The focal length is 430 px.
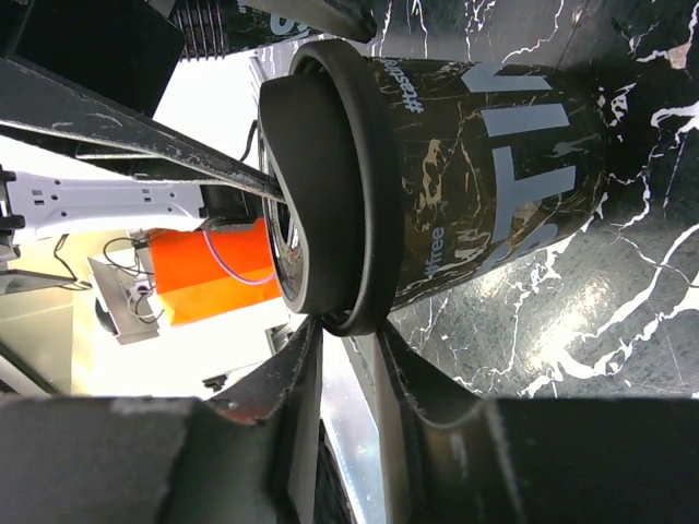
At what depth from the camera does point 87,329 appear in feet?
9.573

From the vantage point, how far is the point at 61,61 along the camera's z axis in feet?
0.459

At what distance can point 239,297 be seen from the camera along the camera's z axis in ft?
3.211

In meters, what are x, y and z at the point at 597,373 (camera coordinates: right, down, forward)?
(0.099, 0.043, 0.171)

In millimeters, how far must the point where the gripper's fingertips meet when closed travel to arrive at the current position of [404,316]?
211

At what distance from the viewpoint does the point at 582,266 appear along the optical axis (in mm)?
166

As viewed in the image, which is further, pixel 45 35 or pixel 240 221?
pixel 240 221

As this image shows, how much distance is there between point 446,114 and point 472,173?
0.67 inches

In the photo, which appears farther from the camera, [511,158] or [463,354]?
[463,354]

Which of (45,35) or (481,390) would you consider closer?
(45,35)

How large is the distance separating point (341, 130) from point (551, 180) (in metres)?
0.069

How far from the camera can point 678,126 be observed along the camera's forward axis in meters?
0.121

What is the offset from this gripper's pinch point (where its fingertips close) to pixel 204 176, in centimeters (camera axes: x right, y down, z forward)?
(-5.1, -5.2, 0.3)

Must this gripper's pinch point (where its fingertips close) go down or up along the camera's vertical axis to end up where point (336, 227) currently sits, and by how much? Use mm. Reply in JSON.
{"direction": "up", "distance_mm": 29}

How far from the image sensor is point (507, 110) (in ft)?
0.400

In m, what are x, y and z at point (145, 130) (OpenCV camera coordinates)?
(-0.058, -0.038, 0.119)

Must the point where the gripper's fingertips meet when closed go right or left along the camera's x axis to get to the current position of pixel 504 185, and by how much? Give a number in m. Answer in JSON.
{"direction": "right", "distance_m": 0.044}

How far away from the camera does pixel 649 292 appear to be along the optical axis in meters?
0.142

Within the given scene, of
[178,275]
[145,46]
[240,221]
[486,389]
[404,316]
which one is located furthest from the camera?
[178,275]

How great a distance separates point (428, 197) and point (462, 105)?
29mm

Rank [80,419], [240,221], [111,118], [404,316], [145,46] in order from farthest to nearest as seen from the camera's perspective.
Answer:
[240,221] → [404,316] → [145,46] → [111,118] → [80,419]

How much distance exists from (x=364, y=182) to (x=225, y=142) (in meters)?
0.874

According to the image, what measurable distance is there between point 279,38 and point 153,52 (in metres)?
0.192

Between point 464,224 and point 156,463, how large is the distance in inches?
3.88

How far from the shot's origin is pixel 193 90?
782 mm

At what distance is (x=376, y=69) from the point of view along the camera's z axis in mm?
113

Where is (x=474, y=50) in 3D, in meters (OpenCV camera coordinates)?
(0.056, -0.099, 0.196)
